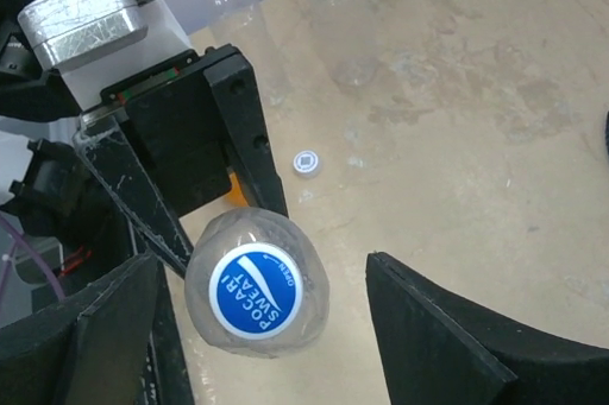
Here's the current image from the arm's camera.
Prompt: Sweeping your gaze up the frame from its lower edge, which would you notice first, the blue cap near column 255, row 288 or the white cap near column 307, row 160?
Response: the blue cap

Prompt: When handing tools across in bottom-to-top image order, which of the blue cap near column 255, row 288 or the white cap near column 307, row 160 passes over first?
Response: the blue cap

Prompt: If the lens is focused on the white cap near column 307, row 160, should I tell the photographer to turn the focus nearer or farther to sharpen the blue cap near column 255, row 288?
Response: nearer

